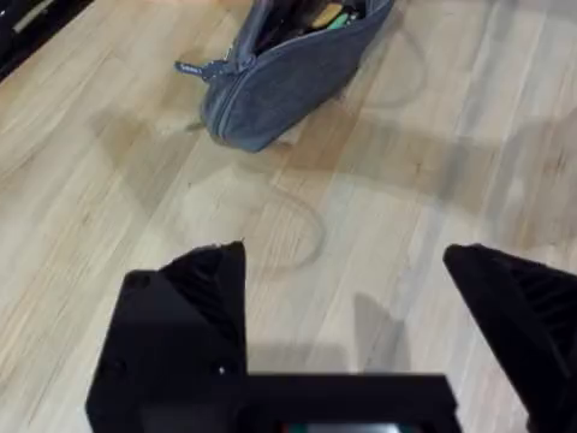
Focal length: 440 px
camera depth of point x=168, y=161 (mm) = 424
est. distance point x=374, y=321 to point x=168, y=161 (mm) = 244
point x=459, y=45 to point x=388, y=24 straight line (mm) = 80
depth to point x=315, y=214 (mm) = 419
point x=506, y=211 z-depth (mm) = 439
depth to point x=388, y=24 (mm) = 508
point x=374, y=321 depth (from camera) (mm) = 390
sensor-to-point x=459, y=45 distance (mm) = 505
